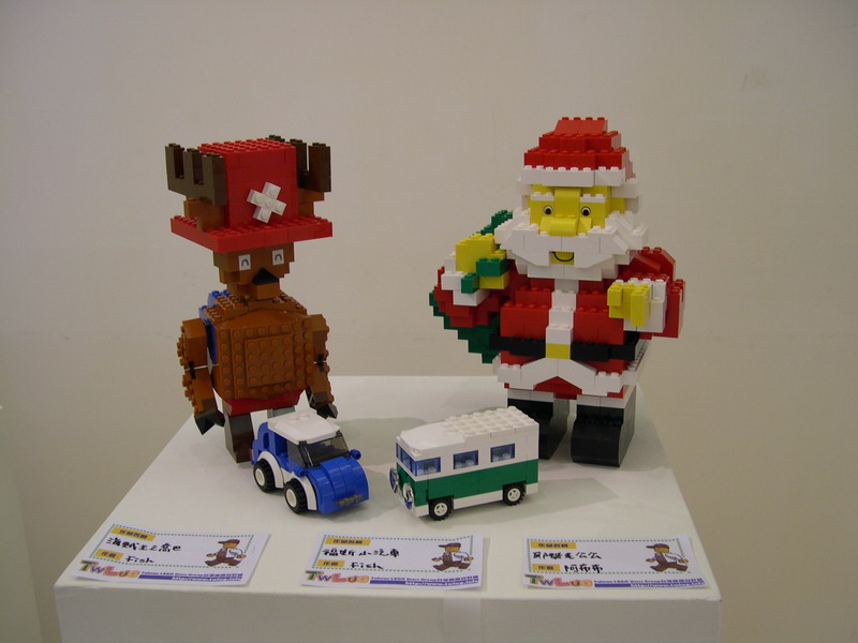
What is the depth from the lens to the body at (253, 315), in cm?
64.3
